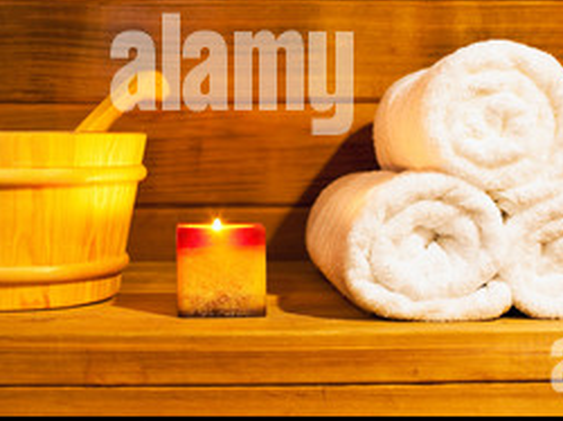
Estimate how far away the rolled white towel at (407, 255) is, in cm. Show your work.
Endpoints: (304, 243), (504, 243)
Physical size ≈ 17.9 cm
Size in the image = 504 − 304 = 200 px
Focal length ≈ 800 px
Distance from the camera = focal length × physical size ÷ size in the image = 800 × 17.9 ÷ 200 = 71.6 cm
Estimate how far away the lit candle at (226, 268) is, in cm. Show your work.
Endpoints: (221, 220), (221, 317)
Physical size ≈ 9.0 cm
Size in the image = 317 − 220 = 97 px
Distance from the camera = focal length × physical size ÷ size in the image = 800 × 9.0 ÷ 97 = 74.2 cm
